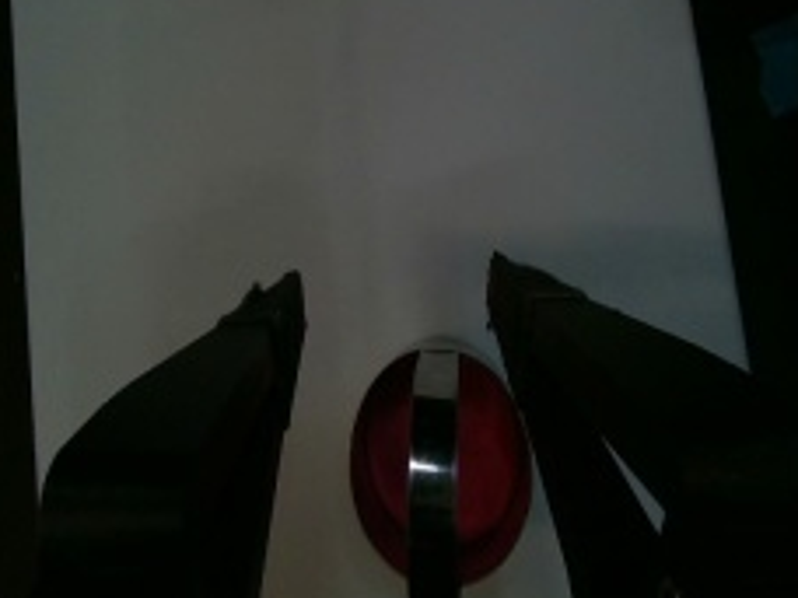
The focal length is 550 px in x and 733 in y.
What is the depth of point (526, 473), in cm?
18.8
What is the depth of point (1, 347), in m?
0.22
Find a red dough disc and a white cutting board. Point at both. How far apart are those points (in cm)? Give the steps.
Red dough disc: pixel (386, 477), depth ≈ 19.6 cm
White cutting board: pixel (341, 29), depth ≈ 20.7 cm
Difference across the image ≈ 12.4 cm
Depth difference = 20.7 - 19.6 = 1.1 cm
Straight-line distance = √(difference across the image² + depth difference²) = √(12.4² + 1.1²) = 12.4 cm
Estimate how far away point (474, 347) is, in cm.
19.6
